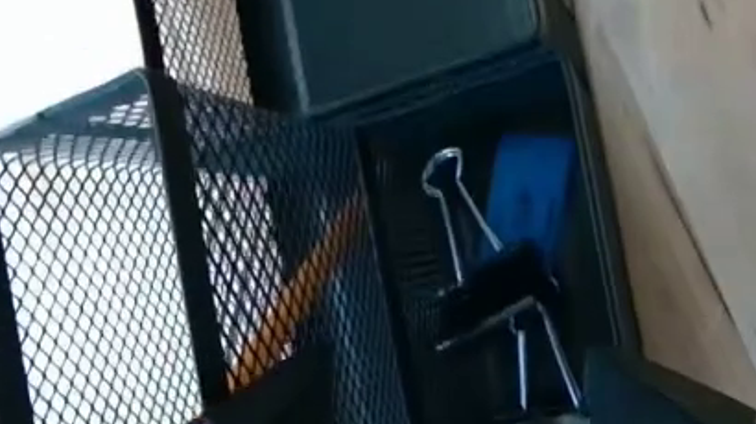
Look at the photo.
Would you say the black binder clip at (491, 292) is less than 0.03 metres from the gripper's fingertips? Answer yes or no.

No.

